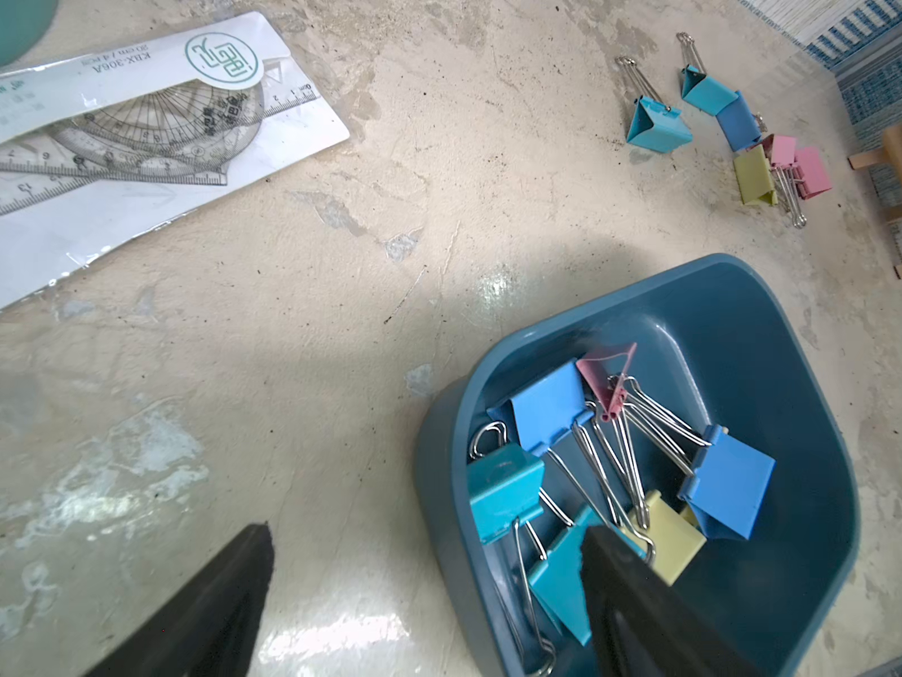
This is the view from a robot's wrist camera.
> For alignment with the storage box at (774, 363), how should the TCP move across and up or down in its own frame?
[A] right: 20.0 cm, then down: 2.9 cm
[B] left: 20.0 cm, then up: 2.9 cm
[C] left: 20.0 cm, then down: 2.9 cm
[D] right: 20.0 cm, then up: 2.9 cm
A
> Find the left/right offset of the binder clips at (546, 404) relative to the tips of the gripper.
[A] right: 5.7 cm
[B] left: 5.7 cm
A
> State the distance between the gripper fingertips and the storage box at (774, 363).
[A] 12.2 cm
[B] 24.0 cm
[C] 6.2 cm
B
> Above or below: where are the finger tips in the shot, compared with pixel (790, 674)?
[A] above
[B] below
A
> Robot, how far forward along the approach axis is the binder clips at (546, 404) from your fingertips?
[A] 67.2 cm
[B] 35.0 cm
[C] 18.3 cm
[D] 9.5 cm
D
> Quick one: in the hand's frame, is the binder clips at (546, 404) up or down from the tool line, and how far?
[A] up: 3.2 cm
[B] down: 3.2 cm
B
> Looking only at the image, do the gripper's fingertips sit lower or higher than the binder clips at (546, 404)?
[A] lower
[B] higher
A
